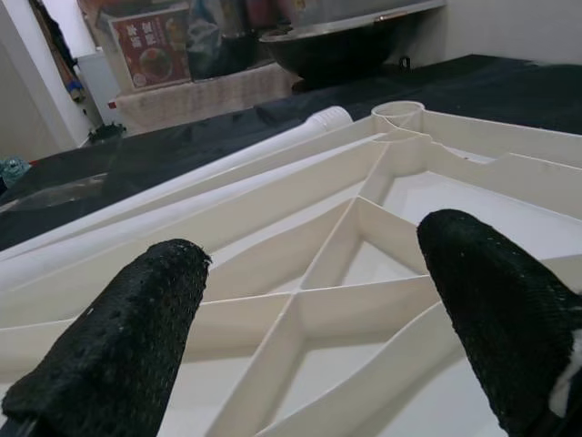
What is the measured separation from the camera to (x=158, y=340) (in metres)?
0.071

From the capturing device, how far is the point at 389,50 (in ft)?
2.555

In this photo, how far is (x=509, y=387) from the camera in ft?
0.219

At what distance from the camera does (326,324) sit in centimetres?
17.6

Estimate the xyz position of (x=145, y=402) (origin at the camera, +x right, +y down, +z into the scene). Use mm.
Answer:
(-27, 34, 67)

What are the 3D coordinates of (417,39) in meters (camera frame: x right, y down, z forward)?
(0.280, -0.403, 0.829)

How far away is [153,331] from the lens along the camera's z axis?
0.228ft

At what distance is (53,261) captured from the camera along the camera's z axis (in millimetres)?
235

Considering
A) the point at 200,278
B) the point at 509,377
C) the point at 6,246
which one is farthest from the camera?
the point at 6,246

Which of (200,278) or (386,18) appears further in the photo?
(386,18)

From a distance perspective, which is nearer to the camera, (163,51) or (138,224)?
(138,224)

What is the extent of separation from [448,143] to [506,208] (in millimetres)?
107

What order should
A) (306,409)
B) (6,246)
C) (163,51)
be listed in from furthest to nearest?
(163,51) → (6,246) → (306,409)

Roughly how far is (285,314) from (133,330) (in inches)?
4.11

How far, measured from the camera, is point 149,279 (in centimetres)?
7.2

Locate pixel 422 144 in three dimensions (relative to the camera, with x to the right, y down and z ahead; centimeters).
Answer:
(10.5, -6.0, 30.1)

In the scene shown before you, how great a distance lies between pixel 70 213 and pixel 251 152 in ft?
0.652

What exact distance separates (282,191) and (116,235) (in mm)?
121

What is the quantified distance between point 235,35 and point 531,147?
0.903m

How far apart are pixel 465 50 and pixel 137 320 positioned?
0.808 meters

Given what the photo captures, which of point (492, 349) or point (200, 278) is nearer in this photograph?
point (492, 349)

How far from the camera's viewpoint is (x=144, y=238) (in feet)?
0.812

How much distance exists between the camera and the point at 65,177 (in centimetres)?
48.3
